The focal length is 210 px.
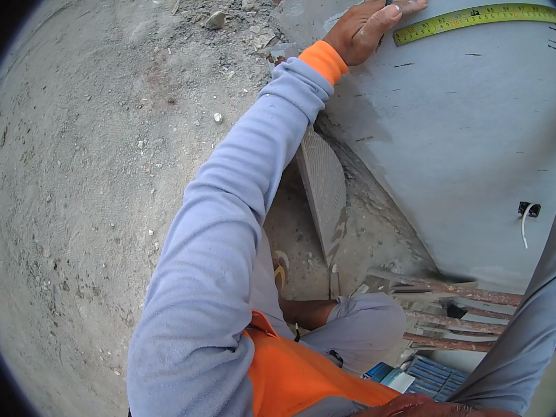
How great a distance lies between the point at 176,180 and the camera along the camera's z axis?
0.848 ft

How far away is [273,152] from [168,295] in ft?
0.58

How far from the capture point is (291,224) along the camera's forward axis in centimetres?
76.9

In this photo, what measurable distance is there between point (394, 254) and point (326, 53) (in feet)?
4.11

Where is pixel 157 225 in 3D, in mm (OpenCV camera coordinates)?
(-160, 22, 249)

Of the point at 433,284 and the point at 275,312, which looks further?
the point at 433,284

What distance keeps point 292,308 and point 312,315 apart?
0.08m

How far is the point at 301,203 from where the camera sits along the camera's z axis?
2.546 ft

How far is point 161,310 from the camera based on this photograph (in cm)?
13.5

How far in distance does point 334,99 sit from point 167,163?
336mm

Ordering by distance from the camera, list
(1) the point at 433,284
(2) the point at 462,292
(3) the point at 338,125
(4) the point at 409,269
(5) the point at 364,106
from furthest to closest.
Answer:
(4) the point at 409,269, (1) the point at 433,284, (2) the point at 462,292, (3) the point at 338,125, (5) the point at 364,106

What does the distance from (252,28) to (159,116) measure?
0.22 m

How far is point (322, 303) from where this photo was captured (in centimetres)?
53.4

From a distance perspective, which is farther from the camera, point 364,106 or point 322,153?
point 322,153

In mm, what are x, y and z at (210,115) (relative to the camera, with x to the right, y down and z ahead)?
(-97, -130, 269)

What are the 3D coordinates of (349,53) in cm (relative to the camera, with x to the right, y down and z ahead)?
(7.6, -17.7, 18.6)

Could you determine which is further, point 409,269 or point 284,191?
point 409,269

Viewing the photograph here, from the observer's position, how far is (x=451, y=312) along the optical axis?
1239mm

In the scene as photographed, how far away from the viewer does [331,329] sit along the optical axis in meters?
0.46

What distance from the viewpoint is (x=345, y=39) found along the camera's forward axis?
0.17 metres

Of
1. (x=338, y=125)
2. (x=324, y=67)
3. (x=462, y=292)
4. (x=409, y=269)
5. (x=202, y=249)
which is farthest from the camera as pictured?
(x=409, y=269)

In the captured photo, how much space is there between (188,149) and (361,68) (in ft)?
0.98

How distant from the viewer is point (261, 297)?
0.40 meters
